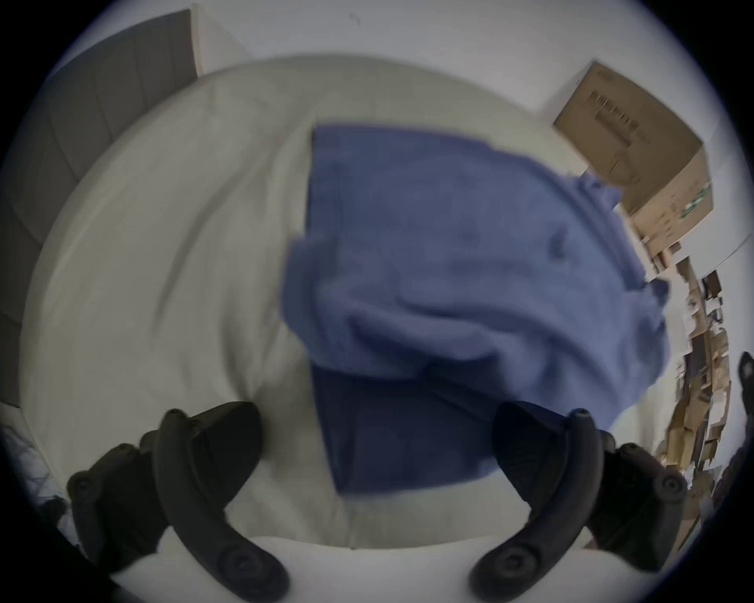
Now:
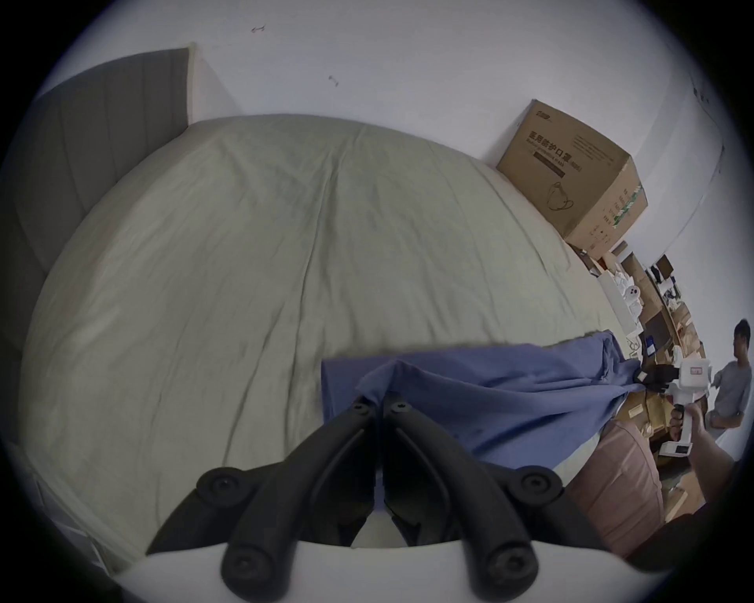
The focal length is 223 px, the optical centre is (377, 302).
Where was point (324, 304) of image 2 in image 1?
[202, 259]
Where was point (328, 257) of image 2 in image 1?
[245, 183]
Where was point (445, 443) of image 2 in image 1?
on the gripper
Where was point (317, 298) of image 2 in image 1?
[199, 249]
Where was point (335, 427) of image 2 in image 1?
on the gripper
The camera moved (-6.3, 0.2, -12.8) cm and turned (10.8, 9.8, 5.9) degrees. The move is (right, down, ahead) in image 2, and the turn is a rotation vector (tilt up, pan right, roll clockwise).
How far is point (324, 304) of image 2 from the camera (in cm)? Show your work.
Match in image 1: (202, 259)
Lens distortion: too large to triangulate
Estimated depth ≈ 21.0 cm
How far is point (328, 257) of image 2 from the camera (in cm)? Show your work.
Match in image 1: (245, 183)
Lens distortion: too large to triangulate
Estimated depth ≈ 24.5 cm
